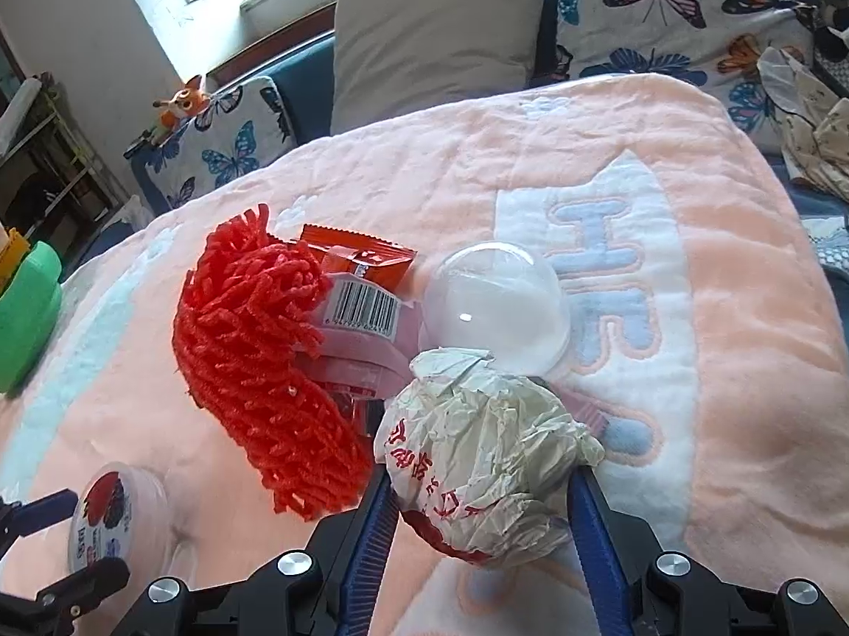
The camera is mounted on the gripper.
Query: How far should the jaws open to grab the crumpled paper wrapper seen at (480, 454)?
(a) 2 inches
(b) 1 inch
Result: a
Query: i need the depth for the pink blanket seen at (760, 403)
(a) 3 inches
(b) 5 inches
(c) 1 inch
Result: b
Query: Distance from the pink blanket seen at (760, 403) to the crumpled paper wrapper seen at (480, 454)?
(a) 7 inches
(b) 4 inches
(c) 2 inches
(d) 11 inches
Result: b
